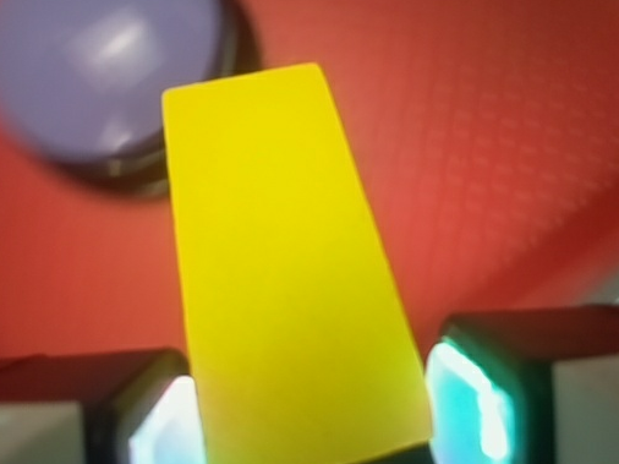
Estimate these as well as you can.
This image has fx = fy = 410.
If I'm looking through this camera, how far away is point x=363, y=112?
14.2 centimeters.
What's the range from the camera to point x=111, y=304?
14.2 centimeters.
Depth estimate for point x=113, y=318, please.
14.2 centimeters.
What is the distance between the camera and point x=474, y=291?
13.8 centimeters.
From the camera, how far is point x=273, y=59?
14.4 centimeters.
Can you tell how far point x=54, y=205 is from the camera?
14.5 centimeters.
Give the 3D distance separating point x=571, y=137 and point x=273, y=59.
11.1 centimeters.
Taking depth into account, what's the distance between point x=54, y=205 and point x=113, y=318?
4.7 centimeters.
